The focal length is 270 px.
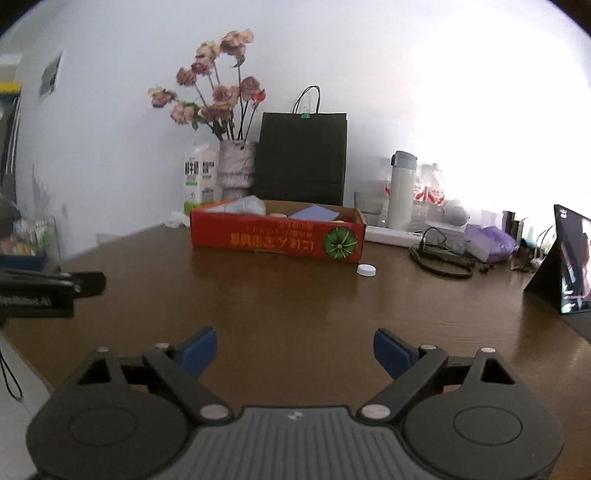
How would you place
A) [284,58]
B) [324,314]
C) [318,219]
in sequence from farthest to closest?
[284,58] > [318,219] > [324,314]

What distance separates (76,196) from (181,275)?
138.8 centimetres

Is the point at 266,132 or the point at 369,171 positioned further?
the point at 369,171

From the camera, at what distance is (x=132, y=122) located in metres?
0.93

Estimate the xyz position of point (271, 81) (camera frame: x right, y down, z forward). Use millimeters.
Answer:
(-81, -606, 750)

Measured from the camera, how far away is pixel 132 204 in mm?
1059

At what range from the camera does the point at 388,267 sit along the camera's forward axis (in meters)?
0.47

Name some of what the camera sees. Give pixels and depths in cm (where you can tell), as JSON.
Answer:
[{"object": "tablet", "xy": [570, 264]}, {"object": "small white cap", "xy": [366, 270], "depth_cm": 42.2}, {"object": "brown table", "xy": [295, 295], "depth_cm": 34.8}, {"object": "red cardboard box", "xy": [275, 235], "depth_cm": 47.8}]

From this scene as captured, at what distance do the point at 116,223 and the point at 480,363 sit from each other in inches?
56.18

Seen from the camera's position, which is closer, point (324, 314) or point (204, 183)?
point (324, 314)

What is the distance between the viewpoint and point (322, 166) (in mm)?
705

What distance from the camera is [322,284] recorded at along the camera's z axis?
1.269 feet

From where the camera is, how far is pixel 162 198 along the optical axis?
1006 millimetres

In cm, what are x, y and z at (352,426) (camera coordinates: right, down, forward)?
(1.2, 3.5, 5.1)

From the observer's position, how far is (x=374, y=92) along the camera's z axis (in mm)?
690

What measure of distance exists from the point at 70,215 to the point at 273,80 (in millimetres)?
1397

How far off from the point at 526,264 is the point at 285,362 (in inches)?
28.96

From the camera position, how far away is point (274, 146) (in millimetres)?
722
